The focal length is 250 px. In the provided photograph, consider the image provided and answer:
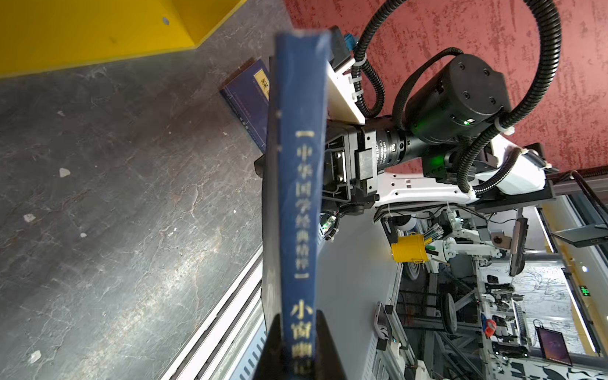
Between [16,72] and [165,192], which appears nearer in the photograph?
[16,72]

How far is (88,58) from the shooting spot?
10.73 inches

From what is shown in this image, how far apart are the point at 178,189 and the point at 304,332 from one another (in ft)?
1.071

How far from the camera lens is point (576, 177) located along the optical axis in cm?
49.5

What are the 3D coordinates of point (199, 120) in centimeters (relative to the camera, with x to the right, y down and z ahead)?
(-16.5, -10.2, 38.3)

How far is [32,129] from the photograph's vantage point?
0.775 ft

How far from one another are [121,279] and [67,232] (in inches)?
2.78

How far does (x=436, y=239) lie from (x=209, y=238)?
33.09 inches

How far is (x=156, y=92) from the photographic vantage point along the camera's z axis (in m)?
0.338

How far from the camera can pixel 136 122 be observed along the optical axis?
312 mm

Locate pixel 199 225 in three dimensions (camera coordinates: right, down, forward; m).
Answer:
(-0.153, 0.049, 0.360)

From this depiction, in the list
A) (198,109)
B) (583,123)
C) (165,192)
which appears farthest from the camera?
(583,123)

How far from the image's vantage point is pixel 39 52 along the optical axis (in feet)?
0.790

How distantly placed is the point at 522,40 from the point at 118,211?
805 millimetres

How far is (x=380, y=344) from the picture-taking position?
74.4cm

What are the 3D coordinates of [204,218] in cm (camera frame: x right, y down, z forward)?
(-14.9, 3.9, 36.7)

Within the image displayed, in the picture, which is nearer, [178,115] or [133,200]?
[133,200]

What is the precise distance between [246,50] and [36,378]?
1.705 ft

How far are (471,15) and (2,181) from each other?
81.3cm

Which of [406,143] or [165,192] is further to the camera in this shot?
[165,192]

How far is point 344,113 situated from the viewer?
0.851 ft

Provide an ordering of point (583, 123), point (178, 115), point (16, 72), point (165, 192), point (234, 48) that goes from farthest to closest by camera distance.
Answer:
point (583, 123), point (234, 48), point (178, 115), point (165, 192), point (16, 72)

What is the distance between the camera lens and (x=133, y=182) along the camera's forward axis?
0.983 ft
